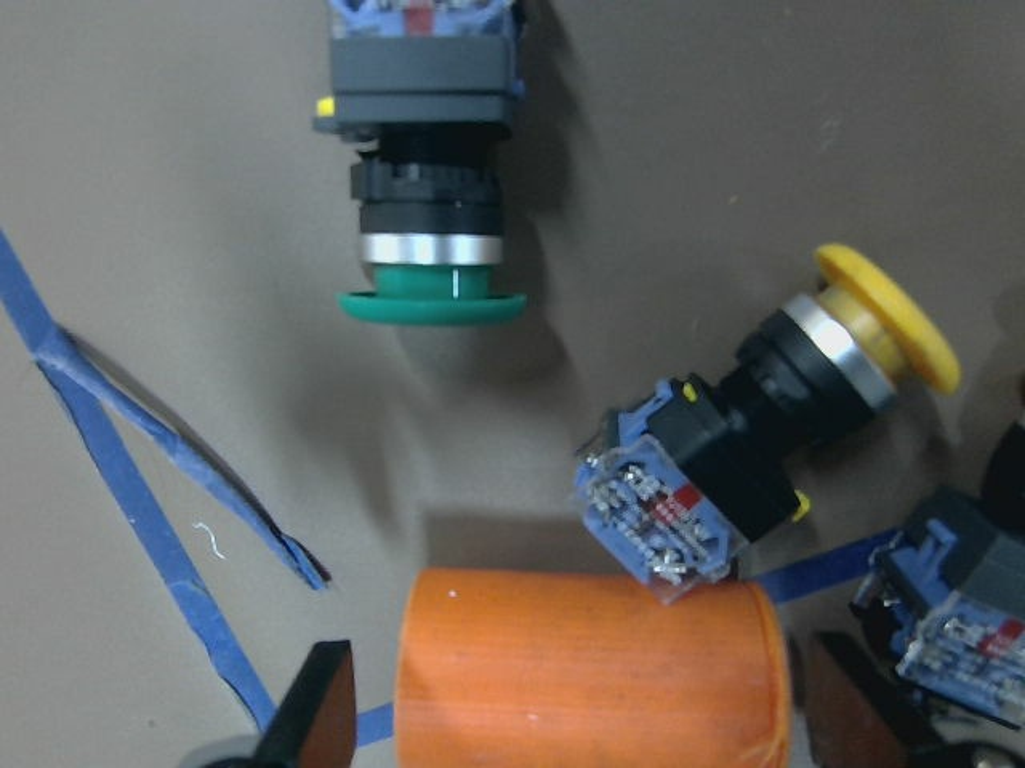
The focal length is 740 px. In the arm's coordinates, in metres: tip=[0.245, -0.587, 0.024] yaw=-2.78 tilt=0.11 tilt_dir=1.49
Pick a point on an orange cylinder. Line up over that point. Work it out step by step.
Orange cylinder: at (594, 672)
Going straight down, the gripper lands at: (574, 653)
Gap right in the image ≈ 0.004 m
Gap up in the image ≈ 0.001 m
Image right, in the arm's axes = (cos(yaw), sin(yaw)) = (cos(-2.78), sin(-2.78)) = (-0.935, -0.354)
Image up, in the arm's axes = (-sin(yaw), cos(yaw)) = (0.354, -0.935)
Move = gap right × image right + gap up × image up = 0.004 × (-0.935, -0.354) + 0.001 × (0.354, -0.935) = (-0.003, -0.002) m
Target = tip + move = (0.245, -0.587) + (-0.003, -0.002) = (0.242, -0.589) m
Length of the move = √((-0.003)² + (-0.002)²) = 0.004 m
Lined up before the move (within 0.02 m)? 0.004 < 0.02, so yes
